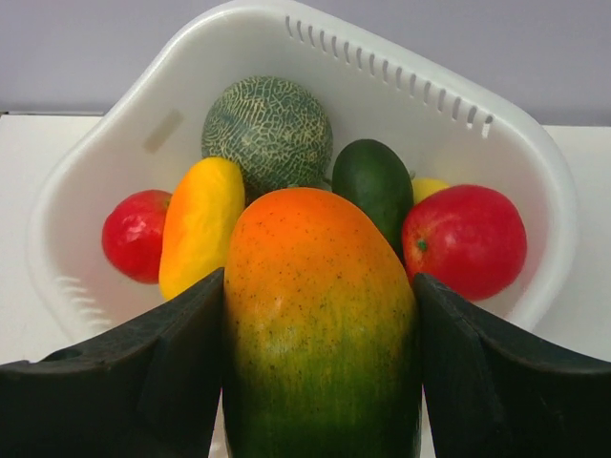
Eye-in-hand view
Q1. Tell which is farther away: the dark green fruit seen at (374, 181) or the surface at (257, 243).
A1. dark green fruit seen at (374, 181)

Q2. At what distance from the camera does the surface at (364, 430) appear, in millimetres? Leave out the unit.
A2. 100

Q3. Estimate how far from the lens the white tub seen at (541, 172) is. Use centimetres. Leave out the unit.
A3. 22.7

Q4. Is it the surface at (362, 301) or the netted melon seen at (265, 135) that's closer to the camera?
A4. surface at (362, 301)

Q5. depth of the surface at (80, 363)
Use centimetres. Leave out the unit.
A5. 6.8

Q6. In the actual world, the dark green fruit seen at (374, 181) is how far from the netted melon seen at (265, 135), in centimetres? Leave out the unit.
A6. 9.7

